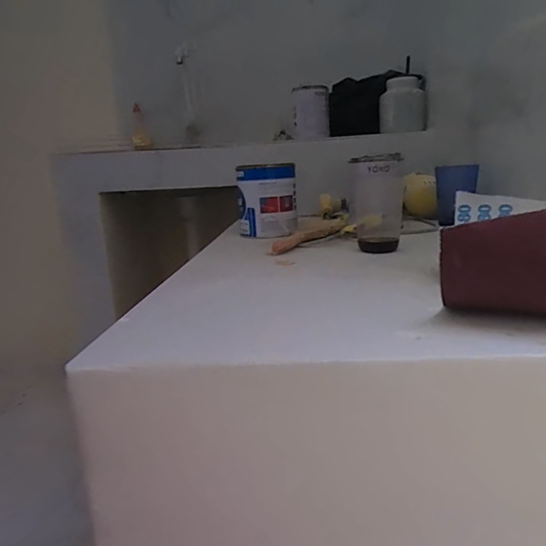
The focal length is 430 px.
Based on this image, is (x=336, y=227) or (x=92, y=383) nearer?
(x=92, y=383)

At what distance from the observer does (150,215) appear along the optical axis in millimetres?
1139

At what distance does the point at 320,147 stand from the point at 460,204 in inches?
24.83

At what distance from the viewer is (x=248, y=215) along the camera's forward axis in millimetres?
738

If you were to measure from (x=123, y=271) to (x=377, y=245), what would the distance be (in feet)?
2.753

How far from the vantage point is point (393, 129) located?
105.5cm

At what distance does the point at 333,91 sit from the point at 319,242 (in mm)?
598

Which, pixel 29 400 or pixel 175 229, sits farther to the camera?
pixel 29 400

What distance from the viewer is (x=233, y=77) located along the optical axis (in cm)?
147.4

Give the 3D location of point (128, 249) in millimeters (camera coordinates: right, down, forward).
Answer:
(-392, -64, 1171)

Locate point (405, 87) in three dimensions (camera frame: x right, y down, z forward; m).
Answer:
(0.313, -0.439, 1.014)

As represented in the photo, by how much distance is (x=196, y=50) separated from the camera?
4.177ft

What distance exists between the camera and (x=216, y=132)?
1518 mm

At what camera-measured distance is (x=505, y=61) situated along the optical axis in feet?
2.286

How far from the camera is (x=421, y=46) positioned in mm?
1066

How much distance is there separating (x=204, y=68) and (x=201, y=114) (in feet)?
0.468

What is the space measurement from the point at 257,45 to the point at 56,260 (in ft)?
3.146

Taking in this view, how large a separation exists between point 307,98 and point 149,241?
1.835 ft

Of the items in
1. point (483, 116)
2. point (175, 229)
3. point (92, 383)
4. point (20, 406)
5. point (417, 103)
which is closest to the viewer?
point (92, 383)

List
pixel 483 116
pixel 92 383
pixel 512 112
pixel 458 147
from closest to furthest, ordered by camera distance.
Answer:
pixel 92 383 < pixel 512 112 < pixel 483 116 < pixel 458 147

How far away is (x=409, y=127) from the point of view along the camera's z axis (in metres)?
1.062

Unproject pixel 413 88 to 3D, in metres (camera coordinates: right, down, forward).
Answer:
(0.331, -0.436, 1.012)

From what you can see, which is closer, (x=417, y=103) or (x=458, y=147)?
(x=458, y=147)
